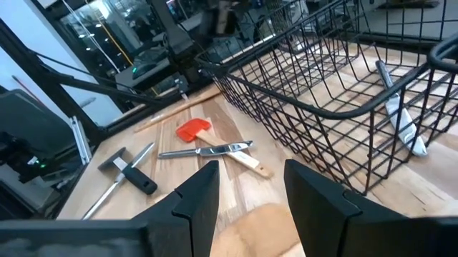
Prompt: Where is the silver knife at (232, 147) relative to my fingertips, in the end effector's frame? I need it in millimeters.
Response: 14 left, 105 down and 250 forward

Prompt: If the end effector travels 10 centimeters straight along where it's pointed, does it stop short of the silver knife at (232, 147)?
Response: Yes.

